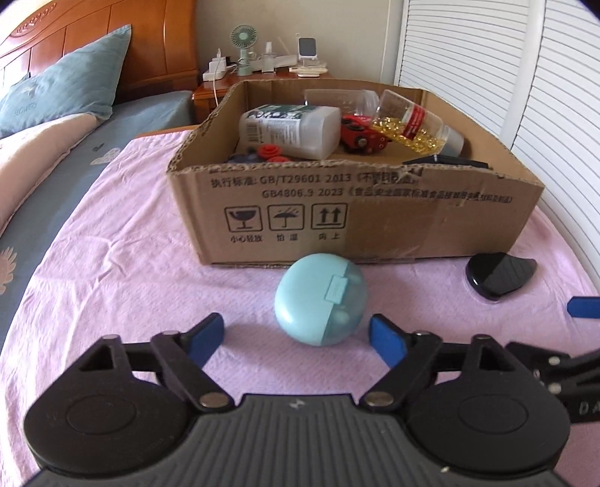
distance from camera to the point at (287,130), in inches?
Somewhere near 8.9 in.
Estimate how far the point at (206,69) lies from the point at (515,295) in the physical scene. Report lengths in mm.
I'd say 1235 mm.
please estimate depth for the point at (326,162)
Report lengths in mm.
I'd say 134 mm.
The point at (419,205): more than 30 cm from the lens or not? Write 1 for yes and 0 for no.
0
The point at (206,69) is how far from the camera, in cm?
Somewhere near 94.5 cm.
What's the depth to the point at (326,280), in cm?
About 15.4 cm.
